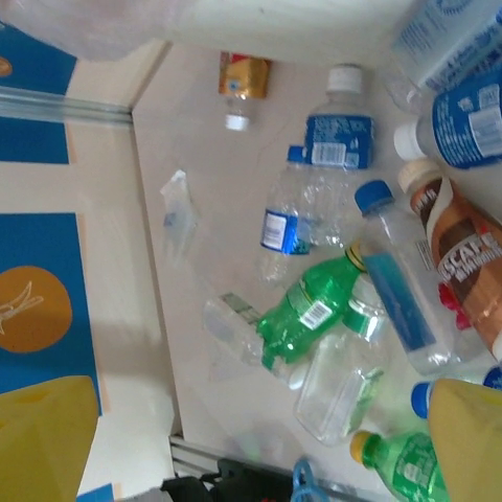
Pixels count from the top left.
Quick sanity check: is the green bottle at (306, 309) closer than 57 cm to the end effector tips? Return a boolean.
true
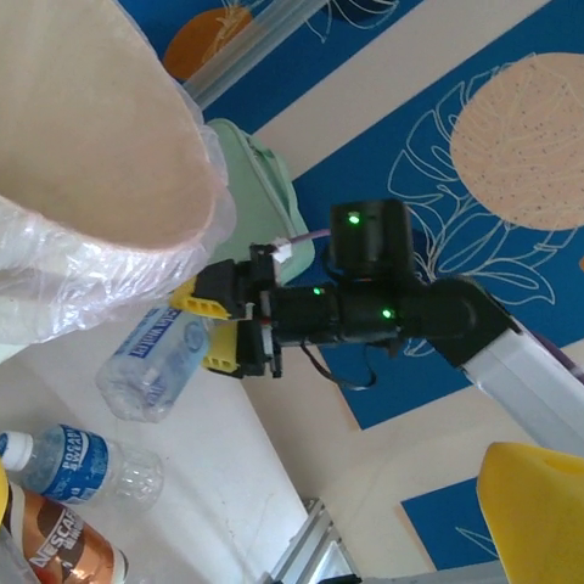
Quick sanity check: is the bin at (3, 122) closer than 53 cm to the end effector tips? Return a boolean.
true
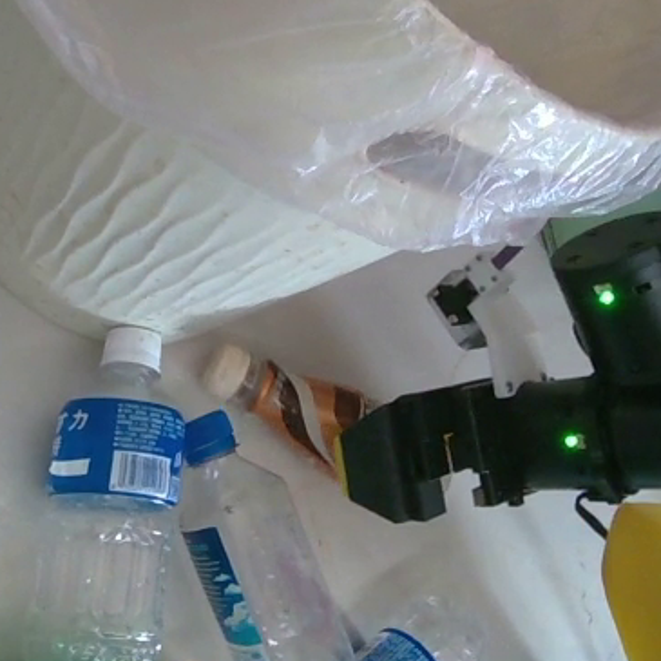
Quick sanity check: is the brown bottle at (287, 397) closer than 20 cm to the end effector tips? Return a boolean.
false
